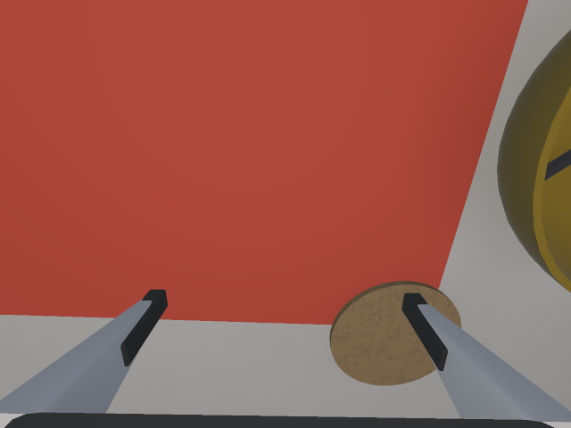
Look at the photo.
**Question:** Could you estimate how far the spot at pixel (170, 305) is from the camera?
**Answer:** Depth: 173 mm.

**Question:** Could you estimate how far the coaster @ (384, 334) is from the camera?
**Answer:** Depth: 180 mm.

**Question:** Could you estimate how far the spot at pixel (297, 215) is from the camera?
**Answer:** Depth: 153 mm.

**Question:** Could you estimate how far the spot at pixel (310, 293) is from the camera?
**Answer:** Depth: 172 mm.

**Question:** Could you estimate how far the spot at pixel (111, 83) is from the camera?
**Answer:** Depth: 127 mm.

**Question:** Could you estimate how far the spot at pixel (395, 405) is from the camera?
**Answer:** Depth: 212 mm.

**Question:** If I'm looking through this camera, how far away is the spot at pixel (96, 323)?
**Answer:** It's roughly 177 mm from the lens.

